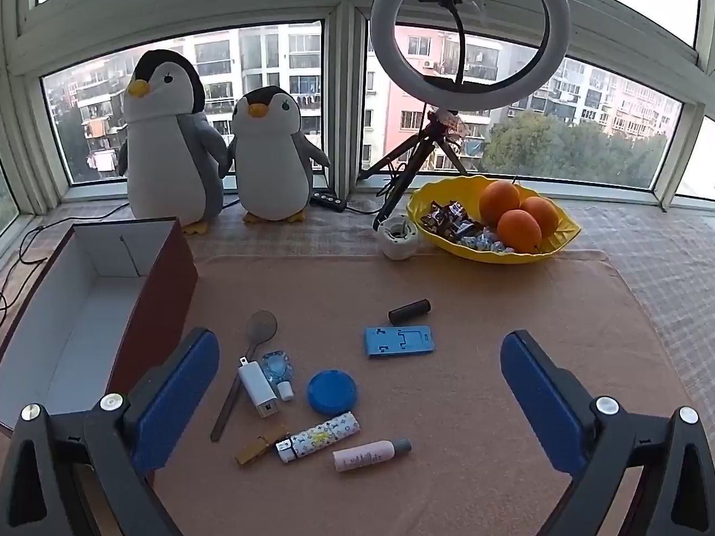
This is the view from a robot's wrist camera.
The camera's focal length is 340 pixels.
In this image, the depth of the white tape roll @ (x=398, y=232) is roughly 489 mm.
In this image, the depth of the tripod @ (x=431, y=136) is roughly 501 mm.
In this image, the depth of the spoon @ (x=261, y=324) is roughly 380 mm.
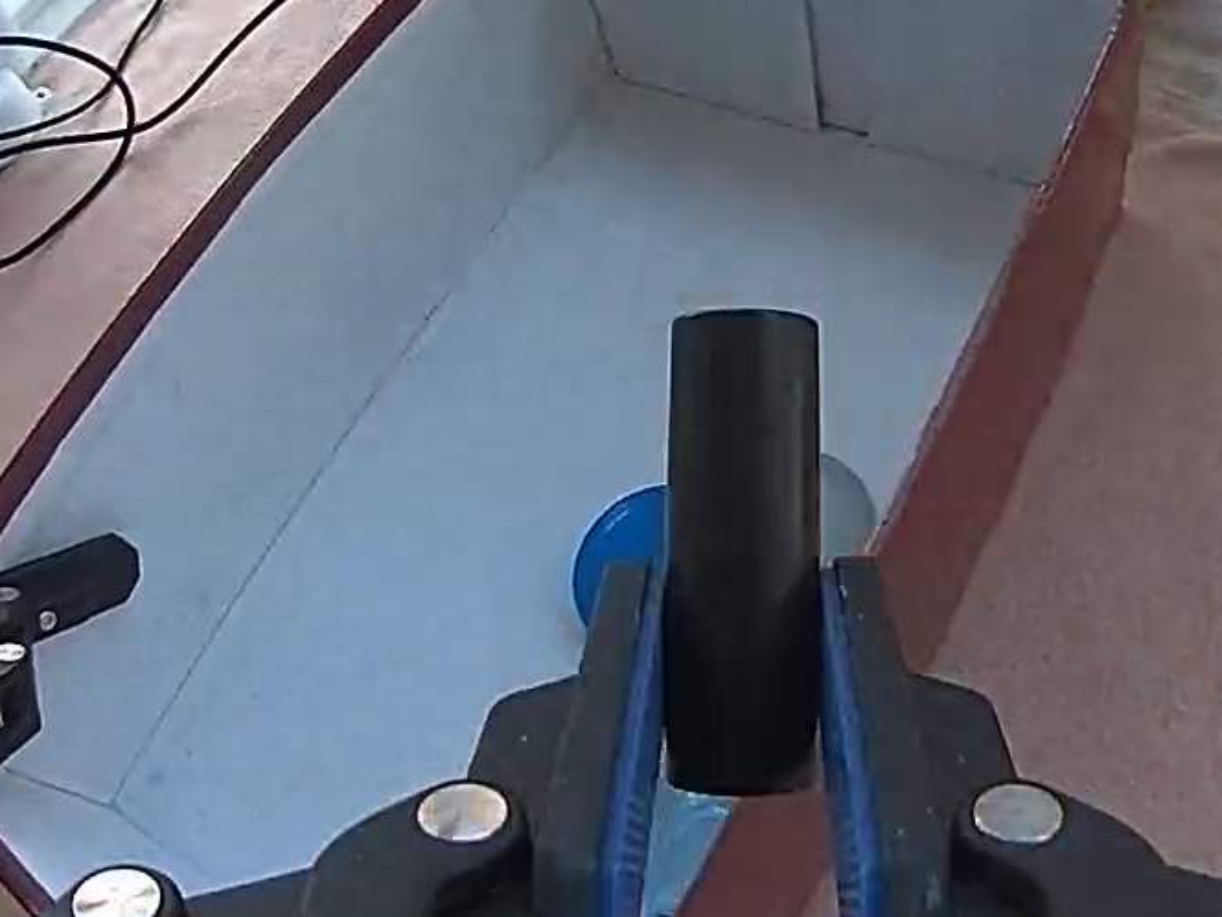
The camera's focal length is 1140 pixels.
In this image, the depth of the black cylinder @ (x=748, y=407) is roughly 120 mm.
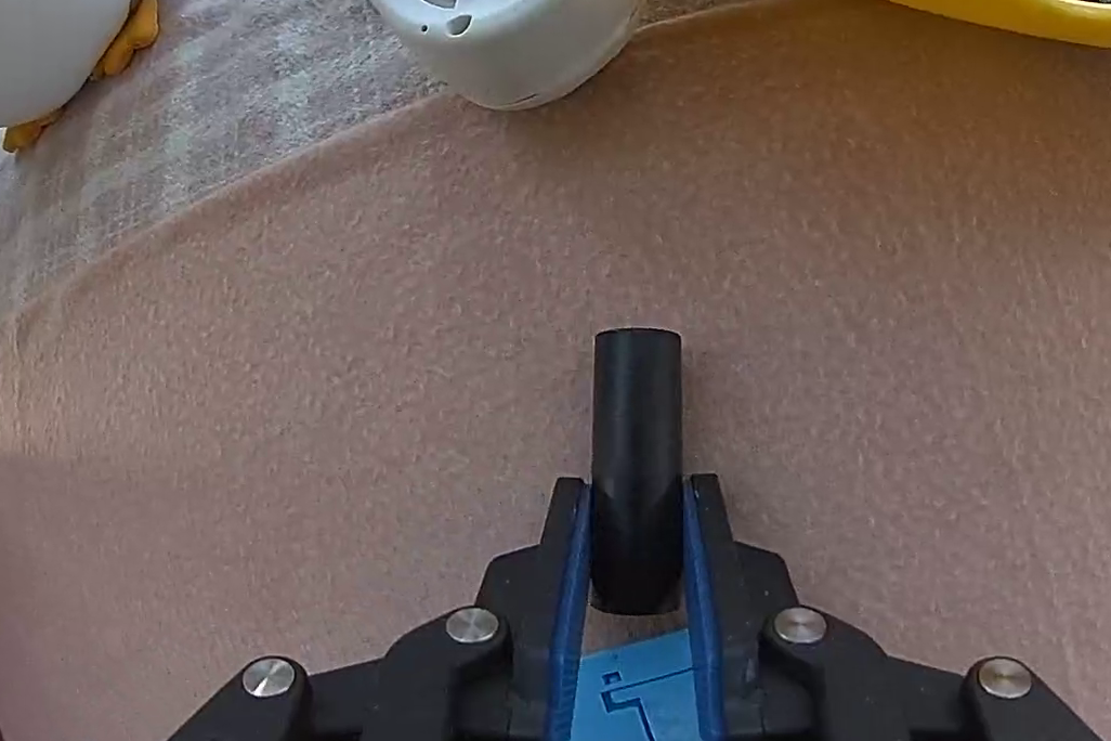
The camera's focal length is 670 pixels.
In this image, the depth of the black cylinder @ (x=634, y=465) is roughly 118 mm.
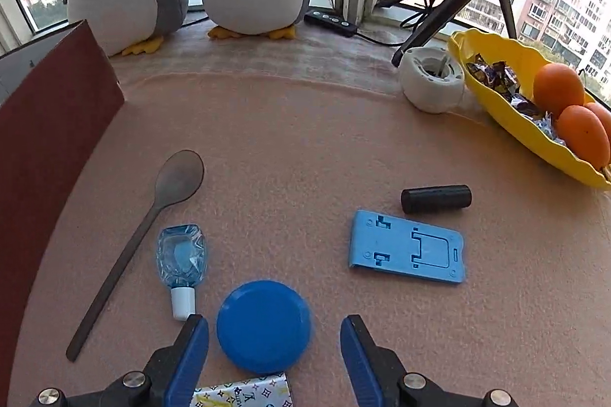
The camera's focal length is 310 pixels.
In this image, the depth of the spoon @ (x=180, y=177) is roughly 210 mm.
